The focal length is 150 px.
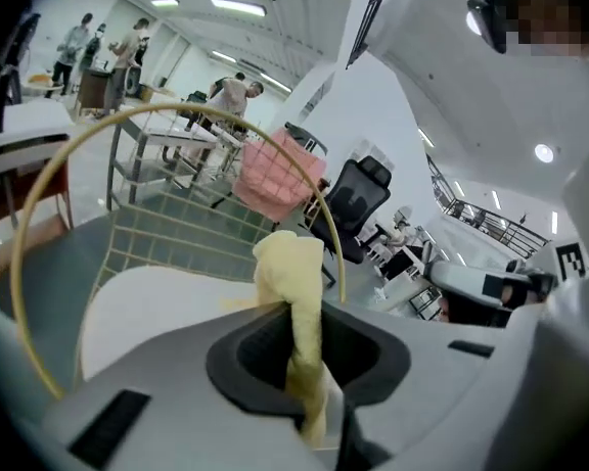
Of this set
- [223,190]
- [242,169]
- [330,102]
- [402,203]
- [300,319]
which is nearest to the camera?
[300,319]

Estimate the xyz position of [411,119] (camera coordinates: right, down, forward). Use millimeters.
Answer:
(2664, -2649, 2370)

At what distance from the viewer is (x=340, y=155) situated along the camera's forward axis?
2887 mm

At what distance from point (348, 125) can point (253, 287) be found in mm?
3560

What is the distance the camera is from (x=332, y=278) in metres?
1.38

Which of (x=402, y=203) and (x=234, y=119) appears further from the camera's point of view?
(x=402, y=203)

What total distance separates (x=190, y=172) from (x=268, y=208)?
0.79m

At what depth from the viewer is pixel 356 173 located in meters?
1.28

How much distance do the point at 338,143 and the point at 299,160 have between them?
197.4 cm

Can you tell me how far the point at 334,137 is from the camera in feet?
9.09

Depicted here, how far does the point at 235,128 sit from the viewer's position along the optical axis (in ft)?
4.94

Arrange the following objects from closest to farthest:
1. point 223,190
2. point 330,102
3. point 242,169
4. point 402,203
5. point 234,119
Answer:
point 234,119 < point 242,169 < point 223,190 < point 330,102 < point 402,203

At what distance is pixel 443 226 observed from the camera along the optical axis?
14.666 ft

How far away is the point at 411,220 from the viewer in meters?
3.34

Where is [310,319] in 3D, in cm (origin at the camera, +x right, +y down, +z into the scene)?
(1.0, 5.5, 9.3)

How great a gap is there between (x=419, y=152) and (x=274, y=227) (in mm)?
3867

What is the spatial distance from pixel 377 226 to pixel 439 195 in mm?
6225

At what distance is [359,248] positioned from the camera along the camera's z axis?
1136 millimetres

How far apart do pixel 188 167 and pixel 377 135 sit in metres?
3.49

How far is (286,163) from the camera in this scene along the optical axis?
1.45 m

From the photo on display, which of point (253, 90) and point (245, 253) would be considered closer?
point (245, 253)

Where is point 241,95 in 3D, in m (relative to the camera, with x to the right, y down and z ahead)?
(-0.734, -1.847, 1.528)

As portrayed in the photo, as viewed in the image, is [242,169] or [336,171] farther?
[336,171]
